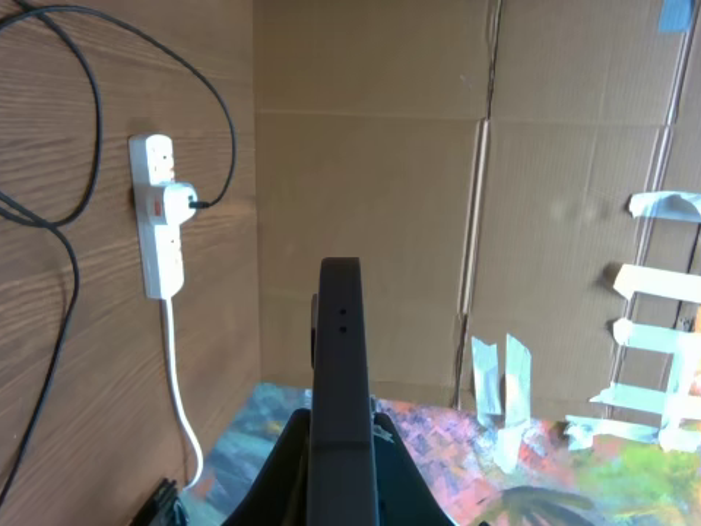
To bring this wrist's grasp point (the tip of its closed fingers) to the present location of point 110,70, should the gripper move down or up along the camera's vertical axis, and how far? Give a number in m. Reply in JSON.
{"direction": "up", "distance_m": 0.245}

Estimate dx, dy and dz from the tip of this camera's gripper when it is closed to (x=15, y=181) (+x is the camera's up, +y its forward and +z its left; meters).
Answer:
(0.105, 0.314, 0.291)

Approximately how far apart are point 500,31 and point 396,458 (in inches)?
35.89

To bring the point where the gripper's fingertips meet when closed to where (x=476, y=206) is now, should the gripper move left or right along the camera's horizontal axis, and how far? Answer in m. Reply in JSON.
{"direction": "right", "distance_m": 0.244}

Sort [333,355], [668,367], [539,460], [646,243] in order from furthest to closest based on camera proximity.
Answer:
[539,460] → [668,367] → [646,243] → [333,355]

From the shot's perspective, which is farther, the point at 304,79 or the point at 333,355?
the point at 304,79

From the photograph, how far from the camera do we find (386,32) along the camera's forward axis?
864mm

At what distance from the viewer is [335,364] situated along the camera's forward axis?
0.087 metres

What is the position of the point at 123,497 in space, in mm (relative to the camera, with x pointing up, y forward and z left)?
(-298, 596, 289)

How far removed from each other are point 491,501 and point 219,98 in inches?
40.52

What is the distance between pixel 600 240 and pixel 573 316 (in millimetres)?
159

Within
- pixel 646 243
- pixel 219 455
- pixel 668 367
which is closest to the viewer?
pixel 646 243

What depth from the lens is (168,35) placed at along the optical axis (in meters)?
0.621

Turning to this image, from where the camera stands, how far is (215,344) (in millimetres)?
838

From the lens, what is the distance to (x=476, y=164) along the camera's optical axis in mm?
894

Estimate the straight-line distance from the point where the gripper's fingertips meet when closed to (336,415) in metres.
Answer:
0.020

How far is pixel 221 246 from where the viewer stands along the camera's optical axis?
829mm

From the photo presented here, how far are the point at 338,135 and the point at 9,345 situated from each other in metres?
0.663

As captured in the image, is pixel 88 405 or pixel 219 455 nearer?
pixel 88 405

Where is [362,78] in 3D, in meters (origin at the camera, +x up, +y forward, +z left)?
(0.346, 0.889, -0.023)

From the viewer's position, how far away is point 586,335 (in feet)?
3.105

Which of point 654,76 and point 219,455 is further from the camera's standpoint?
point 219,455

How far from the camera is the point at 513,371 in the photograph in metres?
0.992

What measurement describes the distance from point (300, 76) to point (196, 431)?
2.193 ft

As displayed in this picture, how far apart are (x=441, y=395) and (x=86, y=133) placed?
836 mm

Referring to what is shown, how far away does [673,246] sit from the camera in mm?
873

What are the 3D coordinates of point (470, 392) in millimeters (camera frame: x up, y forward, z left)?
(-278, 1021, -259)
